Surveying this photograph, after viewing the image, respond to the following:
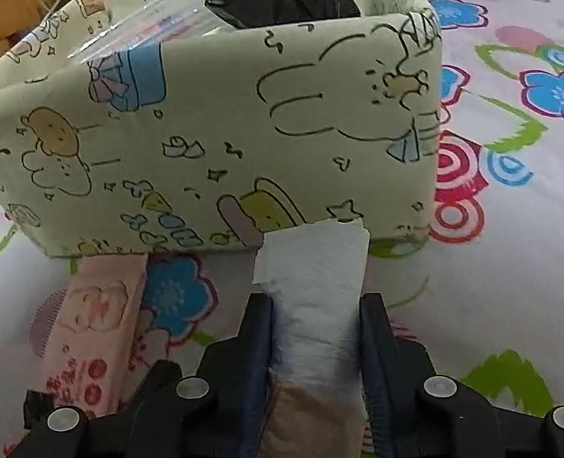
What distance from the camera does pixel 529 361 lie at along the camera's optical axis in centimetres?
12.6

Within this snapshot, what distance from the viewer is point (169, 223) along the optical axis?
16.9 cm

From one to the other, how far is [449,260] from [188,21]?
182mm

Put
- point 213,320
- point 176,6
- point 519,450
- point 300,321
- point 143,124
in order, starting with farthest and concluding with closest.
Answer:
point 176,6, point 213,320, point 143,124, point 300,321, point 519,450

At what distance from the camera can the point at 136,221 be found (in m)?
0.170

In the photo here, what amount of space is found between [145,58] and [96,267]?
0.109m

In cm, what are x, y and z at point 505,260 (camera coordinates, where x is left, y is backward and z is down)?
(-9.0, -15.6, 1.4)

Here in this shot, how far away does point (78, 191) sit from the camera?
6.24 inches

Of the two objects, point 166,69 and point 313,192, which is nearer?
point 166,69

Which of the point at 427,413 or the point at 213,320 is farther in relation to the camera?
the point at 213,320

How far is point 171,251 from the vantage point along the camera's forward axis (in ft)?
0.605

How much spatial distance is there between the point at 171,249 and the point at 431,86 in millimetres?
126

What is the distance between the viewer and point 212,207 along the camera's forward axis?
0.160 metres

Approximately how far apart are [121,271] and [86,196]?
0.039 meters

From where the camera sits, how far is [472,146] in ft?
0.667

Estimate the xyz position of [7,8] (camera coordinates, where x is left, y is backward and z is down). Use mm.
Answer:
(474, -535, -359)

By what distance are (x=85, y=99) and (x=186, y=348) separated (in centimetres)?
9.8

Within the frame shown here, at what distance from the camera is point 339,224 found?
0.126m

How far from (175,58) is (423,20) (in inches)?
2.81

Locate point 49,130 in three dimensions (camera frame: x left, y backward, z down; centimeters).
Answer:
(8.5, -13.5, -3.4)

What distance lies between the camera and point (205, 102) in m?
0.126

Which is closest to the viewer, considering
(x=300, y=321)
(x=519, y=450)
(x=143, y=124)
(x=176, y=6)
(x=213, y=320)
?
(x=519, y=450)

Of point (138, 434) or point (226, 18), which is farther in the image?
point (226, 18)
